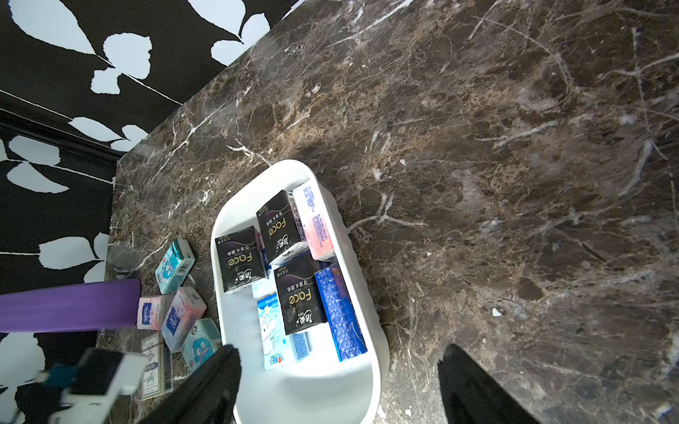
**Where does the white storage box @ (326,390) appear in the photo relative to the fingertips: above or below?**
below

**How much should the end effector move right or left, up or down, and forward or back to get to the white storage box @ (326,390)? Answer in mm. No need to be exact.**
left 11 millimetres; down 183 millimetres; forward 90 millimetres

